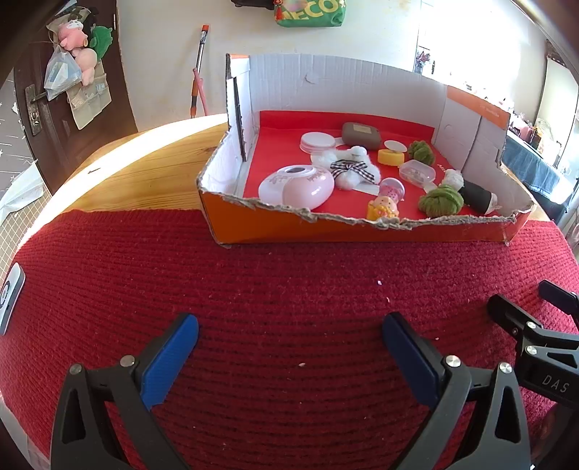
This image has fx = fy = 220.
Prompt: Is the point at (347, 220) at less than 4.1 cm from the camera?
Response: nope

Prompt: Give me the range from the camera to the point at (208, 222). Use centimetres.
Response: 12.3 cm

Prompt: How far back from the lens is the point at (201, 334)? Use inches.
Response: 4.1 in

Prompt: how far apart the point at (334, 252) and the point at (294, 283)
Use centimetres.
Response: 3.4 cm

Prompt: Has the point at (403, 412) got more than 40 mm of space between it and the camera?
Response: yep

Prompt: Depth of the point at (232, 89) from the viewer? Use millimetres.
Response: 141 mm

